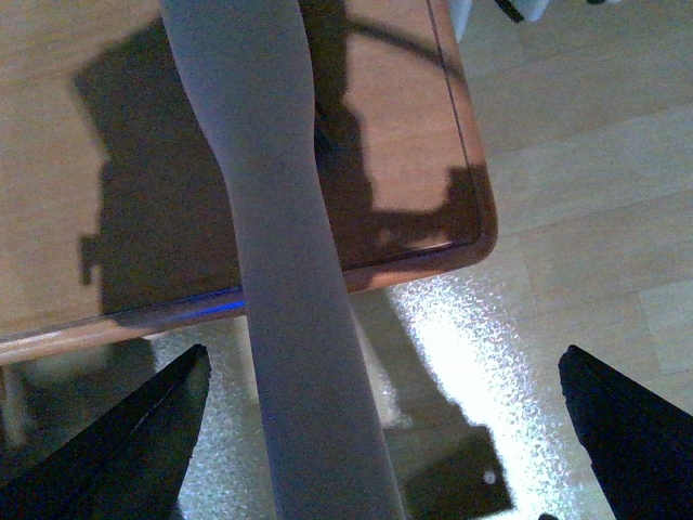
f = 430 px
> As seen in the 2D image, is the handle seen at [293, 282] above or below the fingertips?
above
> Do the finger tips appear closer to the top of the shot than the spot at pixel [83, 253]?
no
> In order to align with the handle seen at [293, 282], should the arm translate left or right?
left
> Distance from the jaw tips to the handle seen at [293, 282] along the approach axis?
15 millimetres
